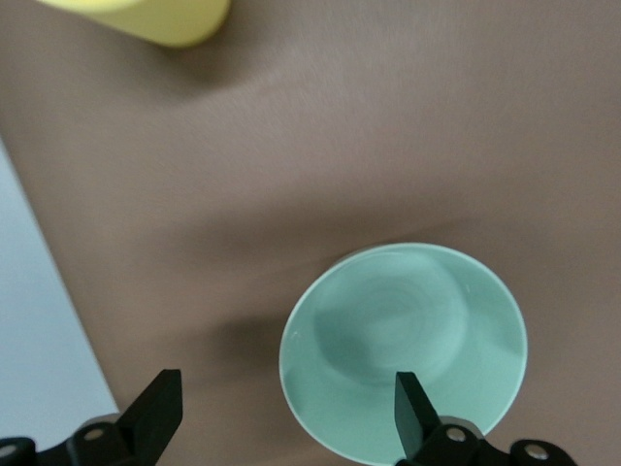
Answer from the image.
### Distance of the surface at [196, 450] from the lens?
about 242 mm

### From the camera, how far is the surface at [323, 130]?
about 196 mm

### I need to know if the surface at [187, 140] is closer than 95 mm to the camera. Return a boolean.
false

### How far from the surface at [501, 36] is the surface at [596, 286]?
about 151 mm

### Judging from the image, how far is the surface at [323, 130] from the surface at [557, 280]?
about 160 mm

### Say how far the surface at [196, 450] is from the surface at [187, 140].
about 195 mm

